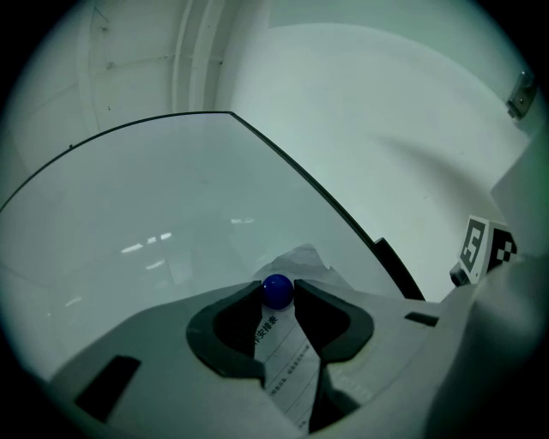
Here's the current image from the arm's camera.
The point at [377, 243] is how far from the camera?
(A) 1779mm
(B) 832mm
(C) 389mm
(D) 182mm
(D) 182mm

How much more depth does the point at [235, 111] have than the point at [289, 180]?
(A) 2607mm
(B) 1569mm
(C) 945mm
(C) 945mm

Can you tell how far the point at [205, 207] is from the camera?
(A) 479mm
(B) 134mm
(C) 71mm
(D) 253mm
(B) 134mm

Quick one: depth of the point at [184, 147]?
(A) 116mm
(B) 188mm
(C) 72mm
(B) 188mm

The point at [249, 267] closer than 69mm to the lens?
(A) Yes
(B) No
(B) No

What is the depth value of the point at [177, 201]?
(A) 127mm
(B) 266mm
(C) 61mm
(A) 127mm

